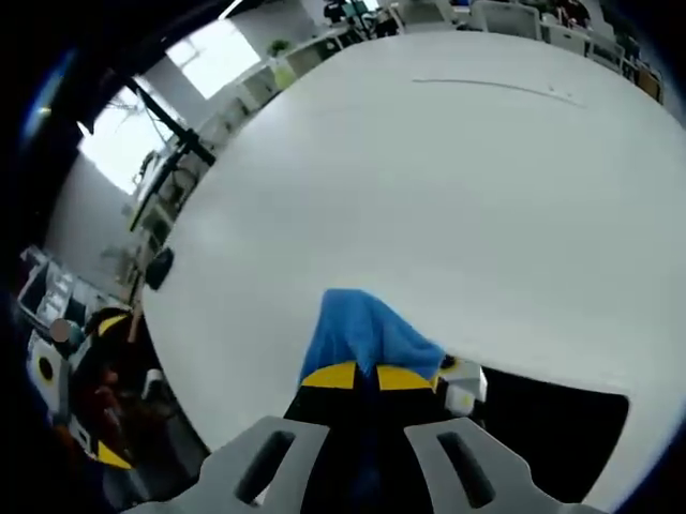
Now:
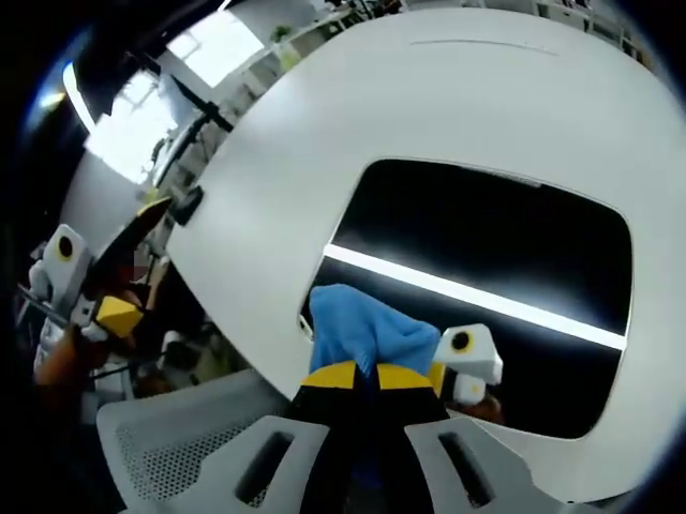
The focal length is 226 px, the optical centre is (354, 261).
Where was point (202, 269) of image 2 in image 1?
[175, 363]
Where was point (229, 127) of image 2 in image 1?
[211, 161]
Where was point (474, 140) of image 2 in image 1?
[493, 299]
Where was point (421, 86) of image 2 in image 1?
[428, 165]
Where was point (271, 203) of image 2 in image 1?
[236, 326]
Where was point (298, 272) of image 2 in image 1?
hidden
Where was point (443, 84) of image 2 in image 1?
[458, 164]
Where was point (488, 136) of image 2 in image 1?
[513, 290]
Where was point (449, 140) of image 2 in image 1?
[460, 296]
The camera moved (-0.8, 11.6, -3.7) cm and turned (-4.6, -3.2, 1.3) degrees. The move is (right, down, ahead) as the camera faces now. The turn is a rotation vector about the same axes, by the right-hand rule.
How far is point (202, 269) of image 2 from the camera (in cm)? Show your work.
In image 1: (175, 363)
Lens distortion: too large to triangulate
Depth by eye ≈ 27.6 cm
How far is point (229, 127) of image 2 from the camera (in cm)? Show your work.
In image 1: (211, 161)
Lens distortion: too large to triangulate
Depth by eye ≈ 68.6 cm
